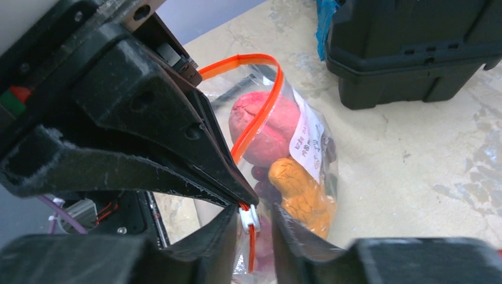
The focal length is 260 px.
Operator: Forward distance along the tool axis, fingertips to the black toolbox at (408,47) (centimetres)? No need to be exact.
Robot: 22
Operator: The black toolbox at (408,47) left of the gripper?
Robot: No
